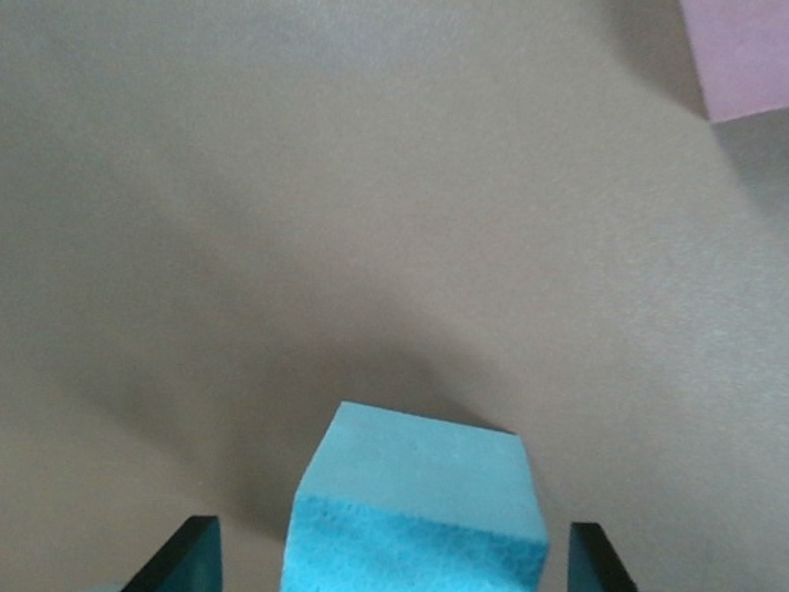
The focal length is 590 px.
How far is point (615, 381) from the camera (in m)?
0.187
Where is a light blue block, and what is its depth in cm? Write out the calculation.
Location: (416, 546)
Edge pixels: (288, 541), (534, 589)
Span in the image = sqrt((534 - 288)^2 + (589 - 541)^2) = 251 px
True span ≈ 5.7 cm
Distance = focal length * true span / span in the image = 590 * 5.7 / 251 = 13.4 cm
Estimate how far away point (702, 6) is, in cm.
15.3
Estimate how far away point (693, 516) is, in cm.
19.8
